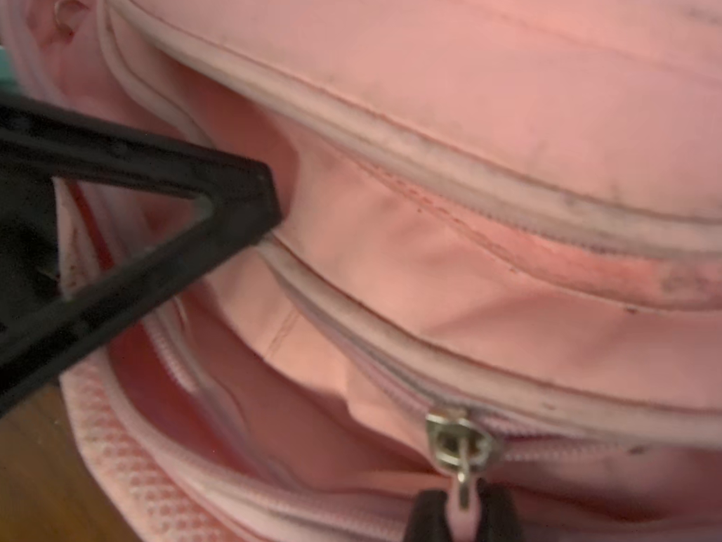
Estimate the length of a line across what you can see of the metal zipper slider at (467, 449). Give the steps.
True size ≈ 1.4 cm
Edges: (438, 465), (493, 436)
Size in pixels = √((493 − 438)² + (465 − 436)²) = 62 px
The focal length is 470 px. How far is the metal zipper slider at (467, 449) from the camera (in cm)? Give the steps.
Depth = focal length × true size ÷ size in pixels = 470 × 1.4 ÷ 62 = 10.6 cm
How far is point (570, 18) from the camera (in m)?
0.091
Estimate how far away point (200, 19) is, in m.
0.122
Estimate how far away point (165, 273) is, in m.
0.112
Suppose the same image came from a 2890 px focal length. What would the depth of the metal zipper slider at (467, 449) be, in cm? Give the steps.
Depth = focal length × true size ÷ size in pixels = 2890 × 1.4 ÷ 62 = 65.3 cm
